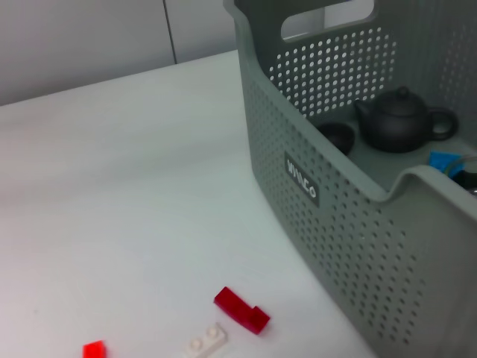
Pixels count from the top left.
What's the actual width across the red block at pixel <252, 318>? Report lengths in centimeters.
Approximately 1.6cm.
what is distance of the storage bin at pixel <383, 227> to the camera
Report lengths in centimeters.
26.5cm.
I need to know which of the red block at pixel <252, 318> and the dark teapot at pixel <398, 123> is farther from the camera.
The dark teapot is the farther one.
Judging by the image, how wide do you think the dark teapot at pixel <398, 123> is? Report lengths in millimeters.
Looks like 95mm.
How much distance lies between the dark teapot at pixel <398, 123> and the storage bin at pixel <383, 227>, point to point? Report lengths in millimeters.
Straight line: 266mm.
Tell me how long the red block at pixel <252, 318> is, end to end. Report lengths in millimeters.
Roughly 48mm at its longest.
